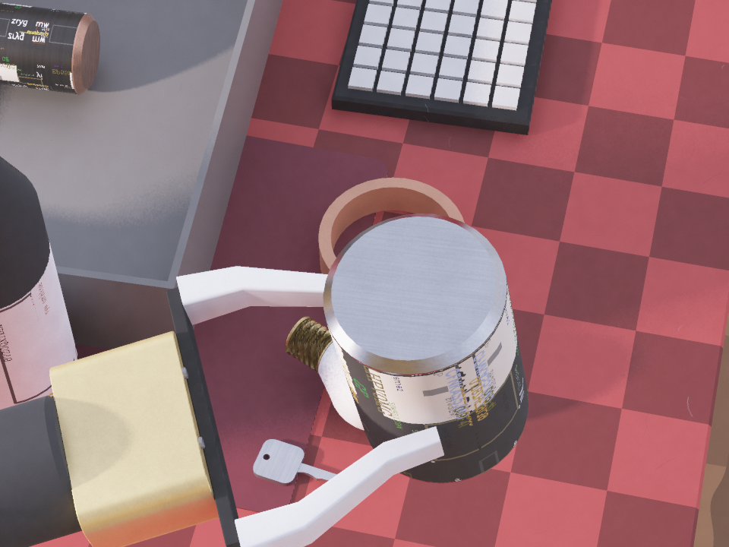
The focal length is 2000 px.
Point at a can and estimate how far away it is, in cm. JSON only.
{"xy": [430, 341], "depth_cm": 78.1}
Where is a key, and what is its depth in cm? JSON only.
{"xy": [285, 464], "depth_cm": 115.9}
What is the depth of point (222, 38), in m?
1.35
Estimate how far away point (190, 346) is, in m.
0.85
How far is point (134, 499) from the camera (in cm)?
80.8
